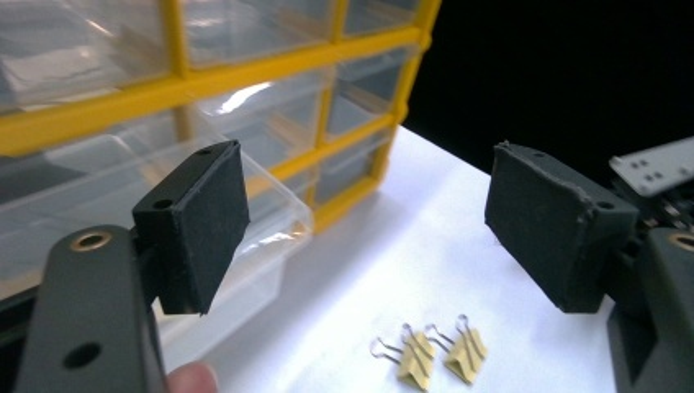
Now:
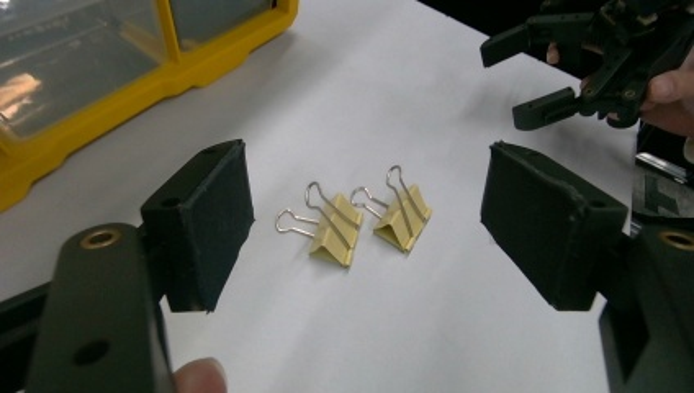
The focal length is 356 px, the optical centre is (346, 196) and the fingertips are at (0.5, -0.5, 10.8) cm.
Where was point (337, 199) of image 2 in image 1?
[419, 336]
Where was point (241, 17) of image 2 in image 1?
[348, 184]
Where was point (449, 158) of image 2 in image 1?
[500, 303]
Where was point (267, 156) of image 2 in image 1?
[362, 293]
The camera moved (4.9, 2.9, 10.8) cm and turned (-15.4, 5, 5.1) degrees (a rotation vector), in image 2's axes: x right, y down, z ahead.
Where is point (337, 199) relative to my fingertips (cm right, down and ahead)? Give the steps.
Same point in image 1: (419, 336)
Lens distortion: small
Corrected for the turn = (419, 336) rotated by (15.4, -5, -5.1) degrees = (391, 228)
Parallax in x = 391 − 337 = 54 px
Pixels from centre = 391 − 346 = 45 px
Depth = (focal length × move right − pixels from centre × move ahead) ÷ parallax = (356 × 4.9 − 45 × 10.8) ÷ 54 = (1744.4 − 486) ÷ 54 = 1258.4 ÷ 54 = 23.3 cm
Right of the camera = (x − centre x) × depth ÷ focal length = (337 − 346) × 23.3 ÷ 356 = -0.6 cm
Down from the camera = (y − centre y) × depth ÷ focal length = (199 − 196) × 23.3 ÷ 356 = 0.2 cm
From the fingertips = (right, down, depth) − fingertips = (-0.6, 0.2, 23.3) − (0.5, -0.5, 10.8) = (-1.1, 0.7, 12.5) cm
Between the fingers? no
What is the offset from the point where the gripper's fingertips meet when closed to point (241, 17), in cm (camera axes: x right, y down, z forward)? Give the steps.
Same point in image 1: (348, 184)
Lens distortion: small
Corrected for the turn = (348, 184) rotated by (15.4, -5, -5.1) degrees = (311, 86)
Parallax in x = 311 − 241 = 70 px
Pixels from centre = 311 − 346 = -35 px
Depth = (focal length × move right − pixels from centre × move ahead) ÷ parallax = (356 × 4.9 − (-35) × 10.8) ÷ 70 = (1744.4 − (-378)) ÷ 70 = 2122.4 ÷ 70 = 30.3 cm
Right of the camera ≈ -9.0 cm
Down from the camera ≈ -15.4 cm
From the fingertips = (right, down, depth) − fingertips = (-9.0, -15.4, 30.3) − (0.5, -0.5, 10.8) = (-9.5, -14.9, 19.5) cm
Between the fingers? no
